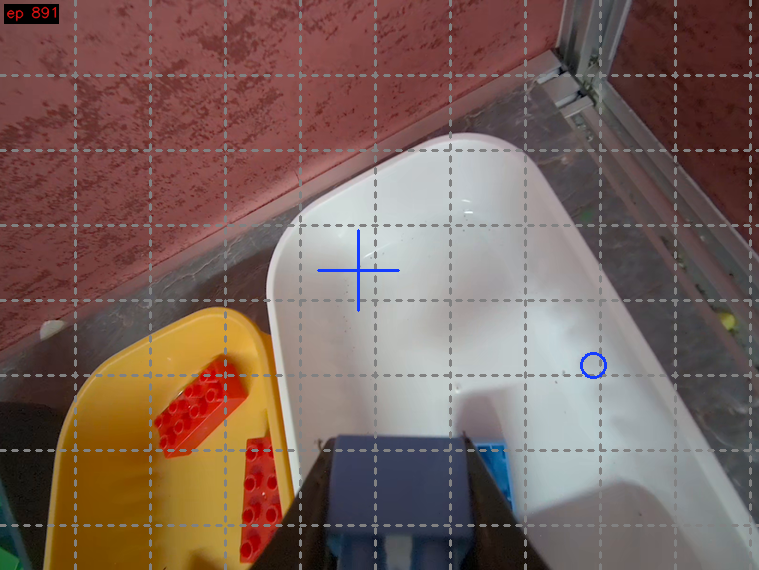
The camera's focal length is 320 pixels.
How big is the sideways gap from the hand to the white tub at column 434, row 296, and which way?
right: 32 millimeters
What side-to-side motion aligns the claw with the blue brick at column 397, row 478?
right: 2 millimeters
